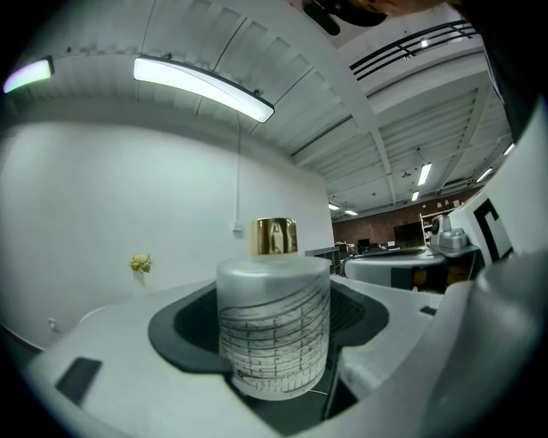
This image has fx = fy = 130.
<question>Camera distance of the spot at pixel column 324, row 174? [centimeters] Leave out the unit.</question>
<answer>273.6</answer>
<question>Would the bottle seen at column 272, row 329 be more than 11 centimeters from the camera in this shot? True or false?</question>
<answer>False.</answer>
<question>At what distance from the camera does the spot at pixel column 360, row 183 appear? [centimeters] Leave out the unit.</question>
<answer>304.4</answer>
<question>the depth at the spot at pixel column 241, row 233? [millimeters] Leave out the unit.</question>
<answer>1204</answer>
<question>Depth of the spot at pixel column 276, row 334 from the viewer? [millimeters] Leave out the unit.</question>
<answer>65</answer>
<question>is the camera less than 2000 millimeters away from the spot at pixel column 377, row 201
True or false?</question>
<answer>False.</answer>
